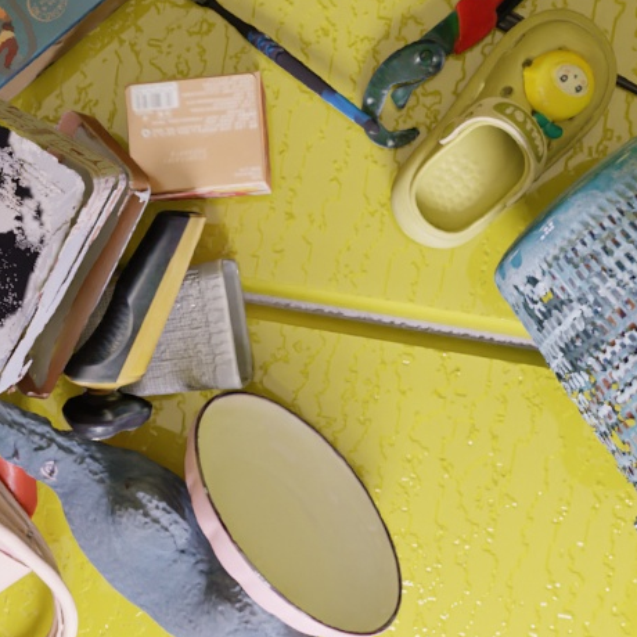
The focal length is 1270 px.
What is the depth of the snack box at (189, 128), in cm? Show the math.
Endpoints: (127, 135), (267, 135)
True size ≈ 9.9 cm
Apparent size = 267 - 127 = 140 px
Distance = focal length × true size / apparent size = 1270 × 9.9 / 140 = 89.8 cm
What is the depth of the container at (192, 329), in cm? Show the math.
Endpoints: (202, 263), (201, 392)
True size ≈ 9.3 cm
Apparent size = √((202 - 201)² + (392 - 263)²) = 129 px
Distance = focal length × true size / apparent size = 1270 × 9.3 / 129 = 91.6 cm
